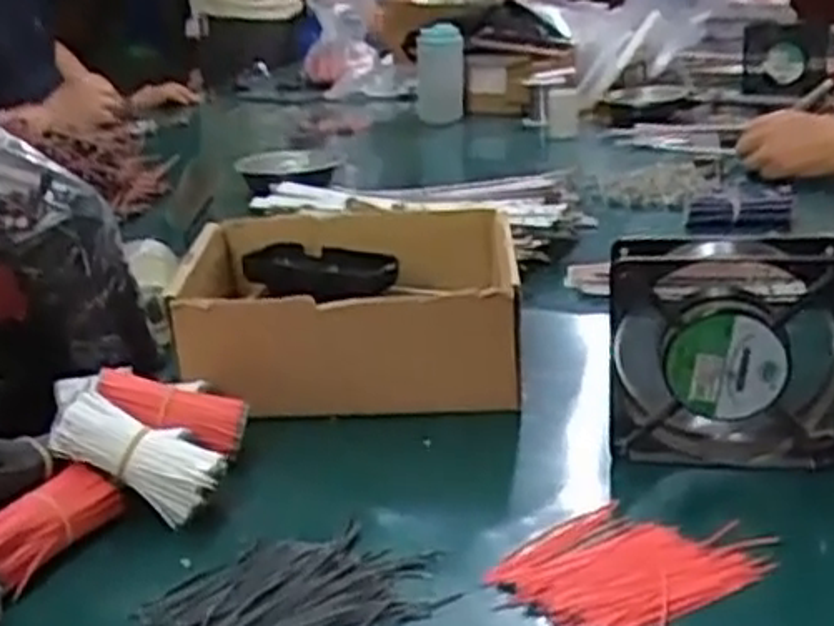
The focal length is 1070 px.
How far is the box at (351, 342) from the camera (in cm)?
73.8
